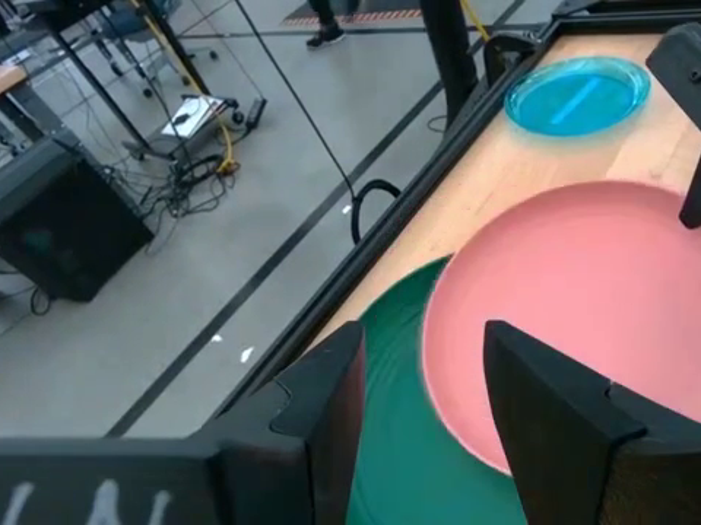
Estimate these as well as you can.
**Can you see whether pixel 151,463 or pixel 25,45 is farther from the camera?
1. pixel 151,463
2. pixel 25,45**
2

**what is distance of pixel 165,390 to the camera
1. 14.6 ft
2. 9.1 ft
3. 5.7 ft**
3

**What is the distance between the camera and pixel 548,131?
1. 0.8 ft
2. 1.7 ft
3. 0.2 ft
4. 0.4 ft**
2

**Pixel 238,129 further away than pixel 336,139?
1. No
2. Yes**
2

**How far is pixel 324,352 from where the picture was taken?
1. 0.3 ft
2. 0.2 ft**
1

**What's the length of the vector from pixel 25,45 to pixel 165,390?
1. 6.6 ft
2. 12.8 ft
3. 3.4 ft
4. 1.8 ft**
1

